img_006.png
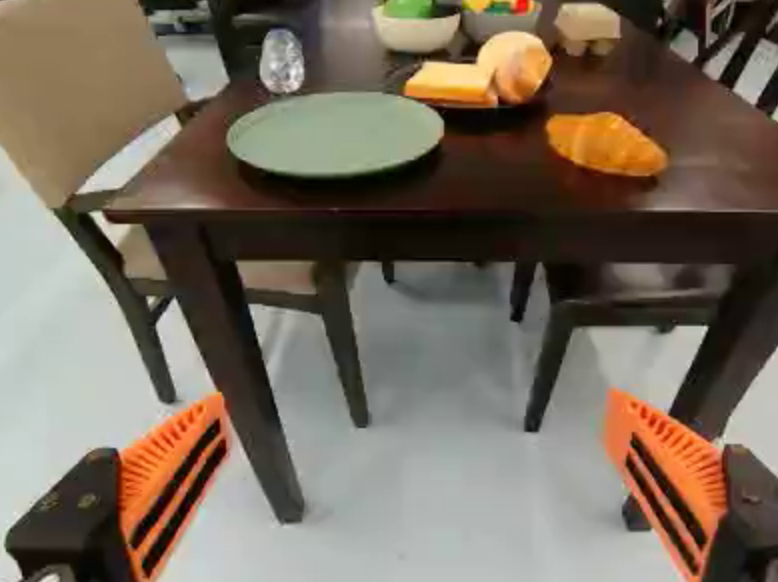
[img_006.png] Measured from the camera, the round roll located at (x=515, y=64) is 0.62 meters away.
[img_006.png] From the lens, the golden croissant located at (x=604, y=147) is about 0.50 meters away.
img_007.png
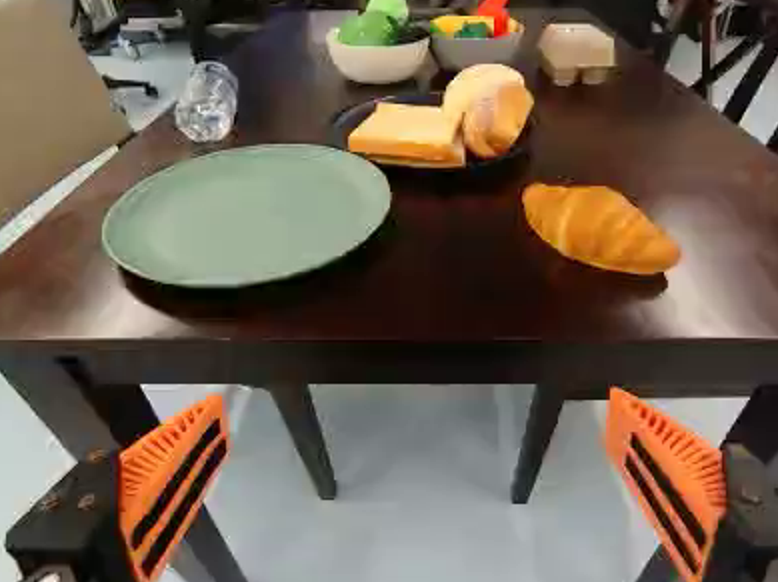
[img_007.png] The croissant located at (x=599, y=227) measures 0.07 meters across.
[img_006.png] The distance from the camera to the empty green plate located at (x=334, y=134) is 0.58 meters.
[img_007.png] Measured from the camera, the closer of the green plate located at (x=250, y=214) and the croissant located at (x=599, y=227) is the croissant.
